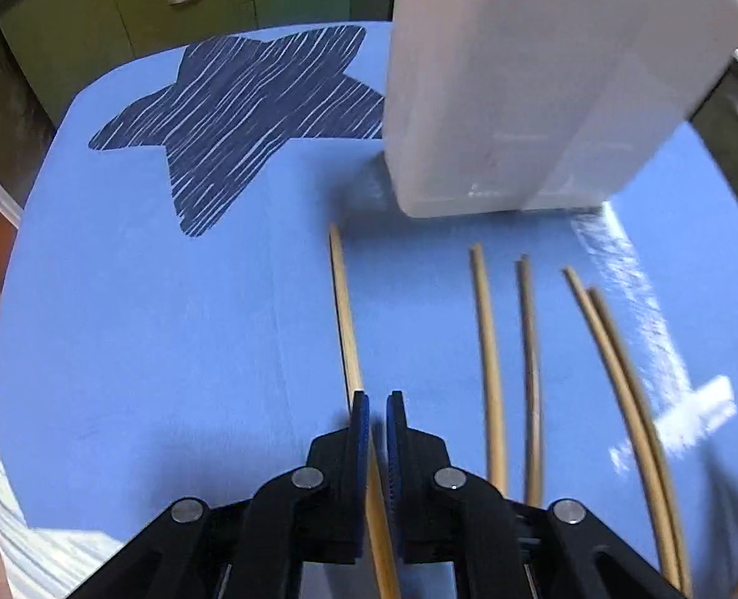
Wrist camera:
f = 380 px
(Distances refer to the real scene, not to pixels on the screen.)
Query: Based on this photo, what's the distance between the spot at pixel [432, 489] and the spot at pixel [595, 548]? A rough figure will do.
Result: about 4 cm
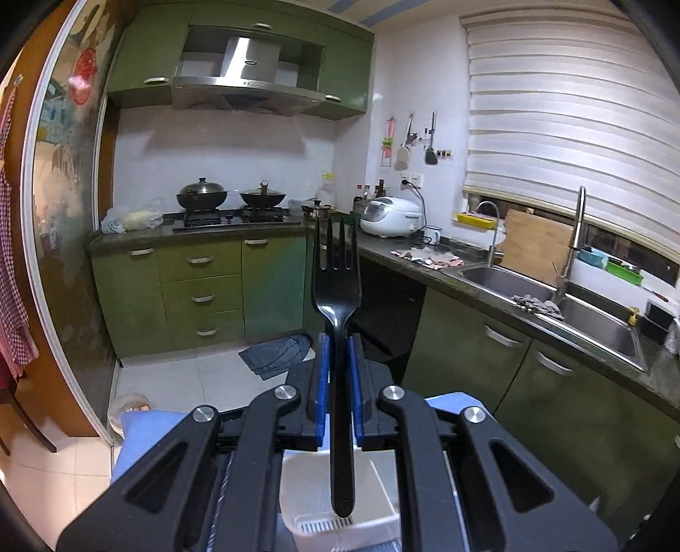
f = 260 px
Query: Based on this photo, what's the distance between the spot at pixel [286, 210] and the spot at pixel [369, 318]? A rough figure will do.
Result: about 112 cm
